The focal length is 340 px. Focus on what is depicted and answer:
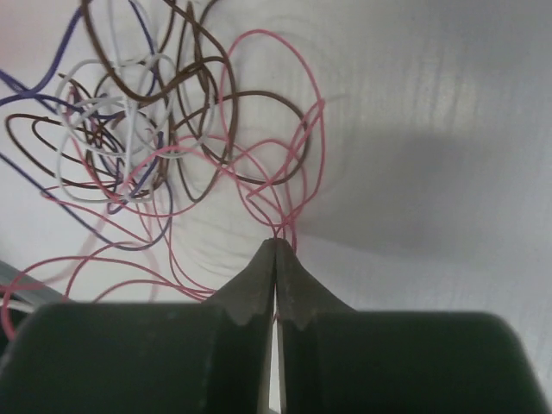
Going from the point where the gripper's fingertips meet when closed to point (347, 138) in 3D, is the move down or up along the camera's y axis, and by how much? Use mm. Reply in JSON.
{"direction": "up", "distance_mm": 47}

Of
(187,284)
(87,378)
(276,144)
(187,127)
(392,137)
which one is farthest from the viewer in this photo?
(187,284)

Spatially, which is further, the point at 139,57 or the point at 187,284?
the point at 187,284

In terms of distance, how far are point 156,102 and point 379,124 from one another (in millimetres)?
119

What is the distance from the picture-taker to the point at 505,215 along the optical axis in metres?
0.120

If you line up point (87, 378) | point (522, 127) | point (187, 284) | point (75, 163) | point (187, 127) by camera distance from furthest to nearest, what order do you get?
point (75, 163), point (187, 284), point (187, 127), point (522, 127), point (87, 378)

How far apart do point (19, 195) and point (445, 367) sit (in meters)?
0.384

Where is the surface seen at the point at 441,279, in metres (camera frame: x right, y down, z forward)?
(0.067, 0.029, 0.137)

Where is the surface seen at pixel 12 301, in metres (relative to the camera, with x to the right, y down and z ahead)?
(-0.305, 0.107, 0.379)

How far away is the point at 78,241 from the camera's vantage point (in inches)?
10.96

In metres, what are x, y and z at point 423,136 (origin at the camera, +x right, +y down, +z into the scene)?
(0.055, -0.027, 0.126)

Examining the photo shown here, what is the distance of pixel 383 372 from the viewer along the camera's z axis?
2.9cm

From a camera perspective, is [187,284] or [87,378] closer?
[87,378]

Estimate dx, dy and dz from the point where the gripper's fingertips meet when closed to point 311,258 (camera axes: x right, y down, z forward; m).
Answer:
(0.018, 0.007, 0.016)

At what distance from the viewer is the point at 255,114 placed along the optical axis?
15.7 cm

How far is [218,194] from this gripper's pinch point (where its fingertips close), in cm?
5.2

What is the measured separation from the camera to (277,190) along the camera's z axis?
16.1 cm

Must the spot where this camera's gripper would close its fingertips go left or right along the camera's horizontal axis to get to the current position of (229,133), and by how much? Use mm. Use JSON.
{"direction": "left", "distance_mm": 23}

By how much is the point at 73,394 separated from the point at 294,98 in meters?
0.136

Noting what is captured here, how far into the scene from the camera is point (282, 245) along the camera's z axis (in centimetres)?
13.2

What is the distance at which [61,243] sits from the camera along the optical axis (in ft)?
0.967

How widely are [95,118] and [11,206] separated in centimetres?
21.5

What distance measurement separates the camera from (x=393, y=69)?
124 mm

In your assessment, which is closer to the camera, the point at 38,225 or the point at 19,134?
the point at 19,134

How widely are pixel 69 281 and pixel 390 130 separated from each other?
31.5 cm

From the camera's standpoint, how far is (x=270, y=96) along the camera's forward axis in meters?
0.151

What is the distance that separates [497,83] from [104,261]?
0.906 ft
